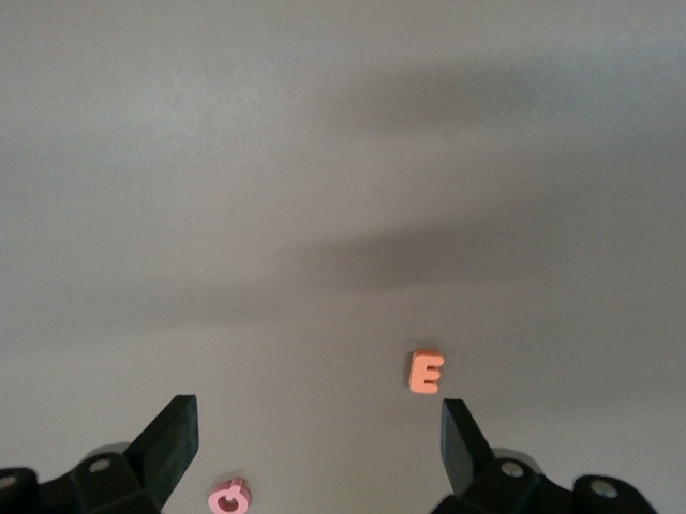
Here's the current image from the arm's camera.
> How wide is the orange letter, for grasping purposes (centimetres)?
2.2cm
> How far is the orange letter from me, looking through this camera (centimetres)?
29.5cm
